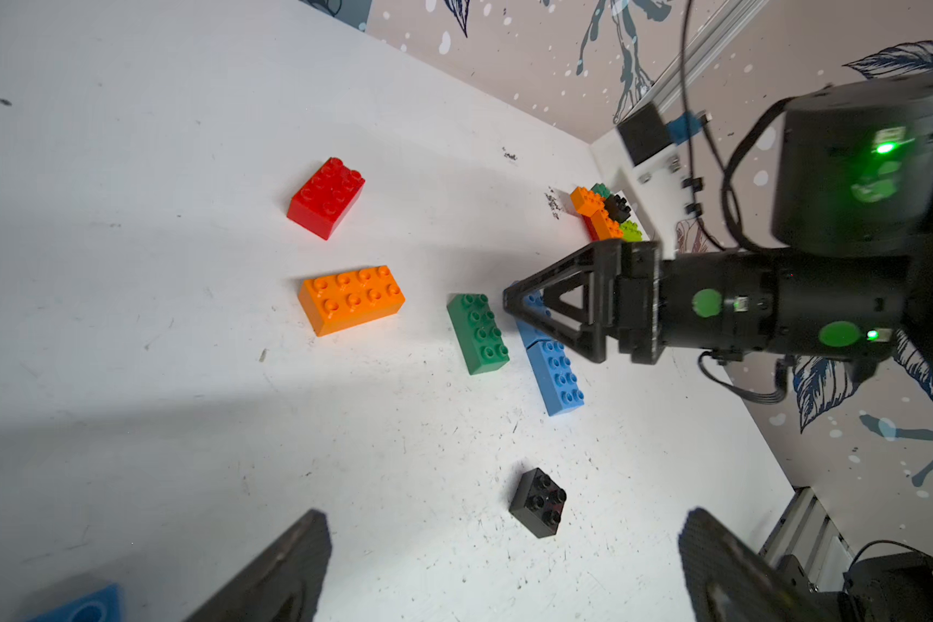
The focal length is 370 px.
<question>Depth to the black square located at <537, 503>, please. Report lengths in inches.</question>
<answer>In this image, the depth of the black square located at <537, 503> is roughly 10.2 in.</answer>
<question>Right or left: which way to slide the gripper toward the black square located at <537, 503>?</question>
<answer>To reach the black square located at <537, 503>, the hand has to go right.</answer>
